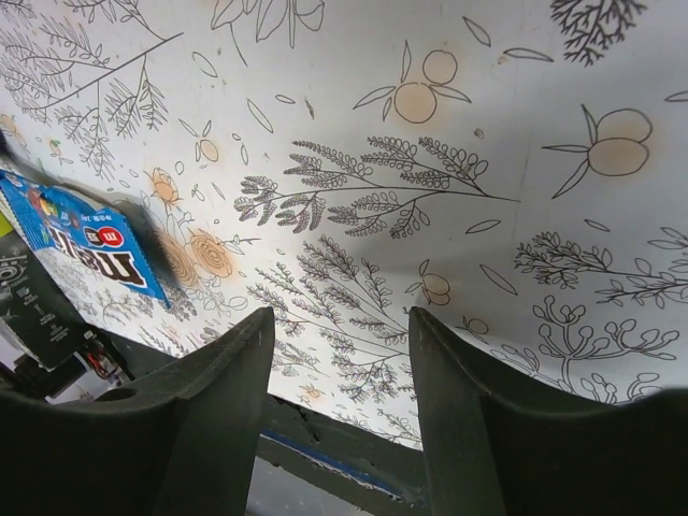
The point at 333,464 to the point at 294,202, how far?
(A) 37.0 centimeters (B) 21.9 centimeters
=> B
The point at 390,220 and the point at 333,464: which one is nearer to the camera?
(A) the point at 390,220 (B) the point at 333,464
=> A
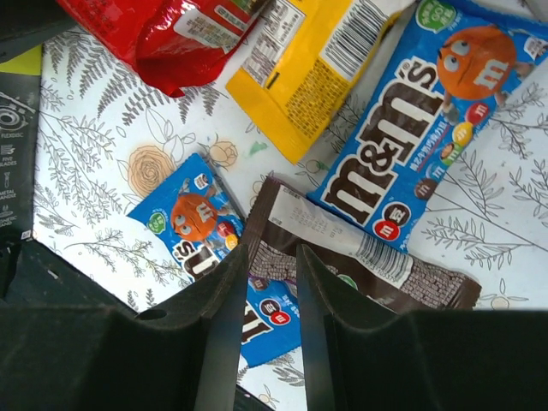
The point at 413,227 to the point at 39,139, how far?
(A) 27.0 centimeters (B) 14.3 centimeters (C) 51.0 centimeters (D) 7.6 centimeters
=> A
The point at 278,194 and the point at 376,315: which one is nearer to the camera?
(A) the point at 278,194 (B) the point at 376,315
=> B
